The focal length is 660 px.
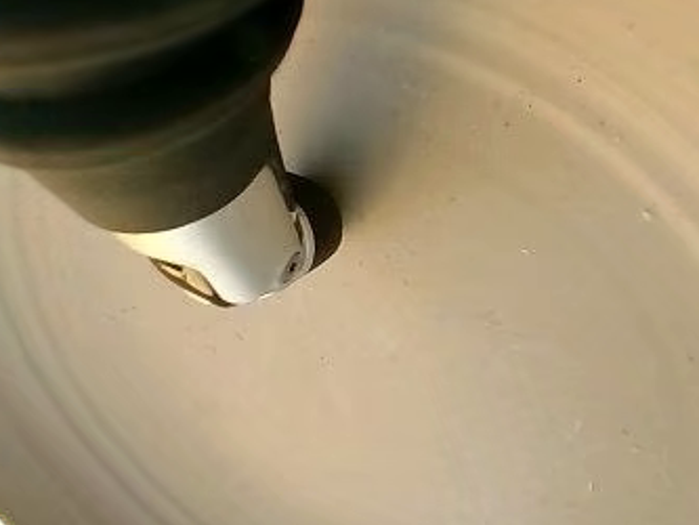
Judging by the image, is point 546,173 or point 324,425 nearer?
point 546,173

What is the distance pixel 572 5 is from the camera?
0.097 metres

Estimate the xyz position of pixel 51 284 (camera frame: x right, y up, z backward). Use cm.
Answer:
(-7.7, -0.5, -17.8)

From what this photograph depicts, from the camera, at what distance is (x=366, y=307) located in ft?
0.474

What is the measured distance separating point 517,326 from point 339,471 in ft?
0.232

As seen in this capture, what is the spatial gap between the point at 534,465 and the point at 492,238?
0.189ft

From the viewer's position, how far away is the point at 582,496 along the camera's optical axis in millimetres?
145

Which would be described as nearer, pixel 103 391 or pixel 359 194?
pixel 359 194

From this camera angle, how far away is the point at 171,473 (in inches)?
7.87

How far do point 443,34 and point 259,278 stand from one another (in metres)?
0.051

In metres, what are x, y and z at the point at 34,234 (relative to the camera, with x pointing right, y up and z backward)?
(-0.079, 0.007, -0.171)

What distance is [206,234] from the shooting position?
0.360 feet

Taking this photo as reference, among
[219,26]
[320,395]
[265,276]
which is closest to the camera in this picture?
[219,26]

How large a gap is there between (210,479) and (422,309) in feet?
0.317

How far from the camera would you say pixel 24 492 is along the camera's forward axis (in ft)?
0.667

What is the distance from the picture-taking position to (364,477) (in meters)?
0.171

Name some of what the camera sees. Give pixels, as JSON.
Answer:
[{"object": "plate", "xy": [586, 379]}]

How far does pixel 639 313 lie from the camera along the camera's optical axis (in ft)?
0.391
